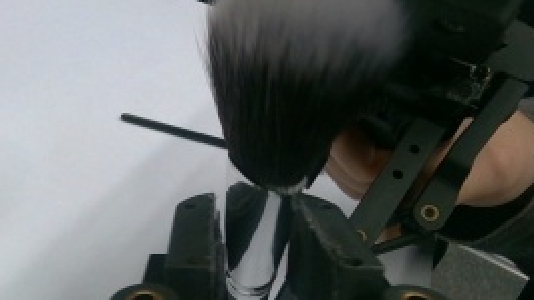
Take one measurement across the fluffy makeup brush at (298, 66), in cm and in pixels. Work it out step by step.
True span ~ 3.1 cm
Edges: (213, 4), (359, 111)
Span in the image = sqrt((359 - 213)**2 + (111 - 4)**2) = 181 px
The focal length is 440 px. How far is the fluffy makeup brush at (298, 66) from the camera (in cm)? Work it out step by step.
Distance from the camera = focal length * true span / span in the image = 440 * 3.1 / 181 = 7.5 cm
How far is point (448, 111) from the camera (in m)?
0.15
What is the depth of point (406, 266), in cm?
30.0
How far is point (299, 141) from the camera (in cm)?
7.8
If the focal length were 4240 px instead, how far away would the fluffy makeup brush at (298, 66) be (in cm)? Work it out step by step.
Distance from the camera = focal length * true span / span in the image = 4240 * 3.1 / 181 = 72.6 cm
